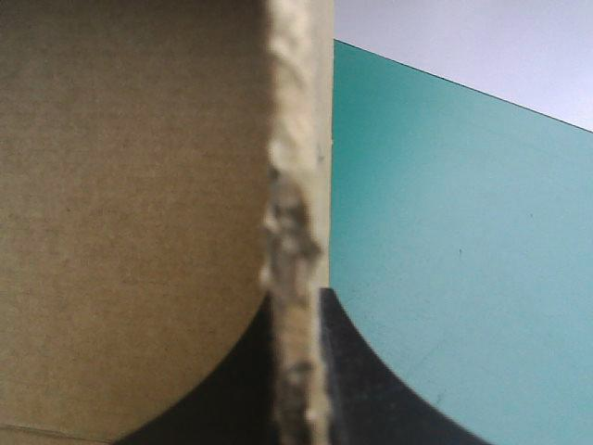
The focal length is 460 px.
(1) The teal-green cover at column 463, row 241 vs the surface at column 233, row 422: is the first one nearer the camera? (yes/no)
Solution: no
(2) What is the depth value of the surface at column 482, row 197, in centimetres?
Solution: 51.1 centimetres
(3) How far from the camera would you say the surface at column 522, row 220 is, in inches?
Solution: 19.4 inches
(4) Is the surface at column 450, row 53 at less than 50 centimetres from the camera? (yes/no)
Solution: no
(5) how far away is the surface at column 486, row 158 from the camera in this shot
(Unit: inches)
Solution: 21.2 inches
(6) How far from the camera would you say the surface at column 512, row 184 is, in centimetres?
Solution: 51.7 centimetres
